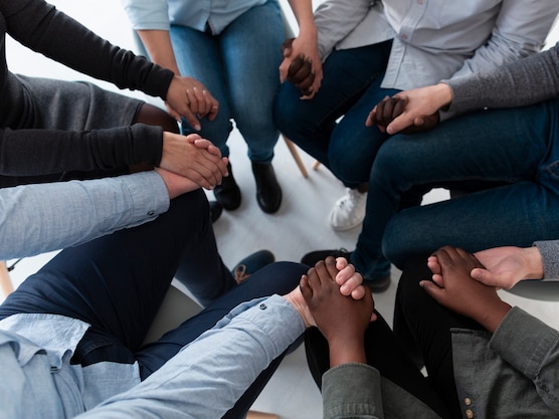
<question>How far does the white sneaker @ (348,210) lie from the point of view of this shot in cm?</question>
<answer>197</answer>
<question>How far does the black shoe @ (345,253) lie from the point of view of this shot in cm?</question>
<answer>185</answer>
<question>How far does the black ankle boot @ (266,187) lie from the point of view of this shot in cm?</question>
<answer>204</answer>
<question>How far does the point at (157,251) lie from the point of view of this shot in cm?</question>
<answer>137</answer>
